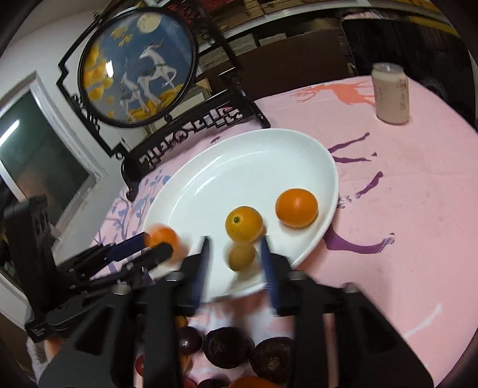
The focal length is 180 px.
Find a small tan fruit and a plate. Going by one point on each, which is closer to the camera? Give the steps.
Small tan fruit: pixel (242, 256), depth ≈ 14.1 cm
Plate: pixel (269, 149), depth ≈ 26.4 cm
Depths: 14.1 < 26.4
Answer: small tan fruit
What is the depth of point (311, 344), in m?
0.04
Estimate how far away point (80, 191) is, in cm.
98.0
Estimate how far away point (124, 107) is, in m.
0.34
